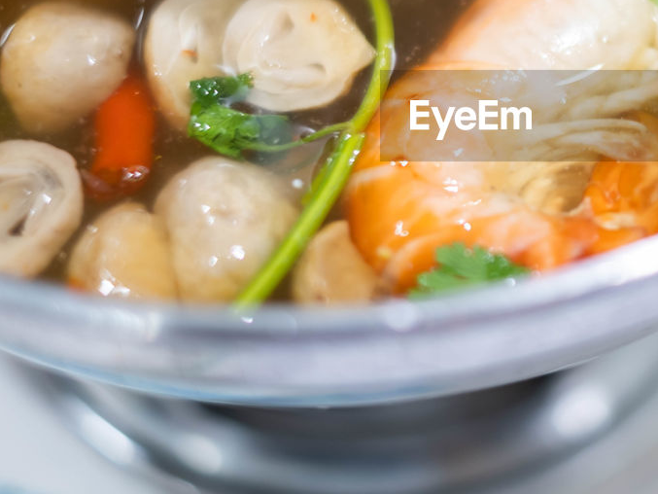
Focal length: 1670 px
### Depth of the cilantro stem near (334, 162) from the viewer?
313 millimeters

### Report the depth value at the cooked shrimp near (573, 124).
325 millimeters

### Please report the distance between the lens and the red chili pepper near (122, 142).
319 millimeters

### What distance is the point at (275, 189) from the camera at?
312 millimeters

### Tell me how far into the scene the point at (442, 209) sits, measured from the camera.
308 millimeters

